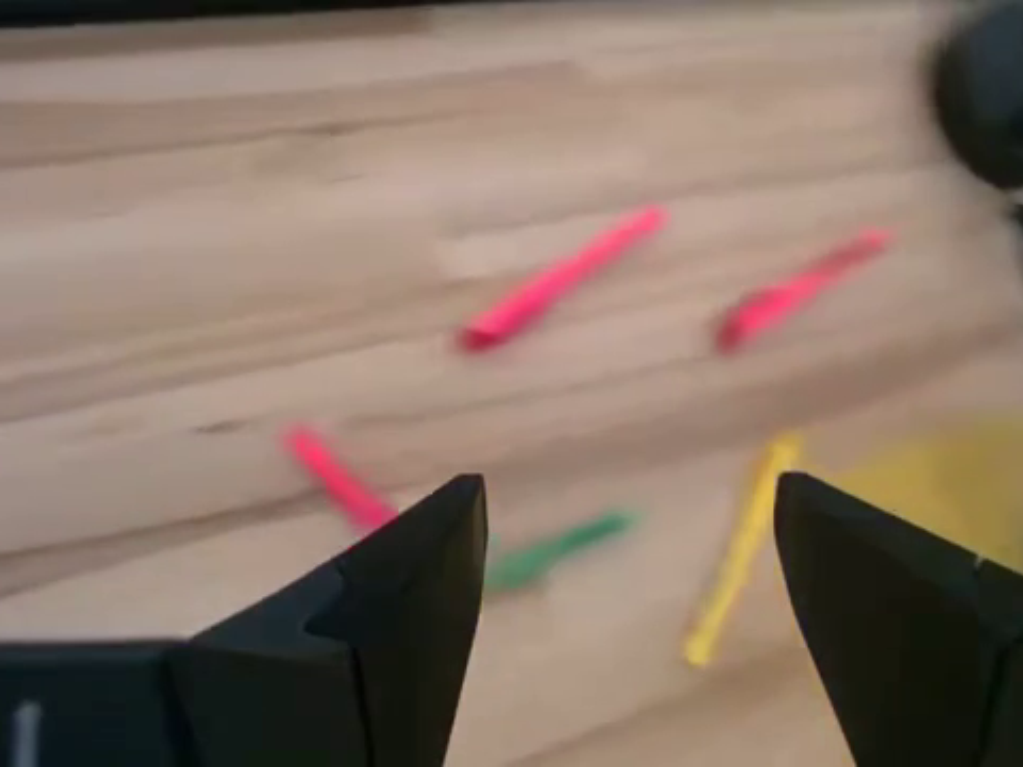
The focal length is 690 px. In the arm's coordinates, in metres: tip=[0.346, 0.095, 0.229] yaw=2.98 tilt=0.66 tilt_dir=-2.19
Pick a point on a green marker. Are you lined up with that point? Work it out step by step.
Green marker: pixel (553, 552)
Going straight down, the gripper lands at: (434, 540)
Error right in the image ≈ 0.059 m
Error up in the image ≈ -0.005 m
Image right, in the arm's axes = (cos(yaw), sin(yaw)) = (cos(2.98), sin(2.98)) = (-0.987, 0.161)
Image up, in the arm's axes = (-sin(yaw), cos(yaw)) = (-0.161, -0.987)
Move = error right × image right + error up × image up = 0.059 × (-0.987, 0.161) + (-0.005) × (-0.161, -0.987) = (-0.057, 0.014) m
Goal = tip + move = (0.346, 0.095) + (-0.057, 0.014) = (0.289, 0.109) m
Length of the move = √((-0.057)² + 0.014²) = 0.059 m
Lined up (within 0.02 m)? 0.059 ≥ 0.02, so no
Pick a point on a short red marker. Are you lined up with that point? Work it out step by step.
Short red marker: pixel (339, 474)
Going straight down, the gripper lands at: (434, 540)
Error right in the image ≈ -0.045 m
Error up in the image ≈ 0.030 m
Image right, in the arm's axes = (cos(yaw), sin(yaw)) = (cos(2.98), sin(2.98)) = (-0.987, 0.161)
Image up, in the arm's axes = (-sin(yaw), cos(yaw)) = (-0.161, -0.987)
Move = error right × image right + error up × image up = -0.045 × (-0.987, 0.161) + 0.030 × (-0.161, -0.987) = (0.040, -0.037) m
Goal = tip + move = (0.346, 0.095) + (0.040, -0.037) = (0.386, 0.058) m
Length of the move = √(0.040² + (-0.037)²) = 0.054 m
Lined up (within 0.02 m)? 0.054 ≥ 0.02, so no
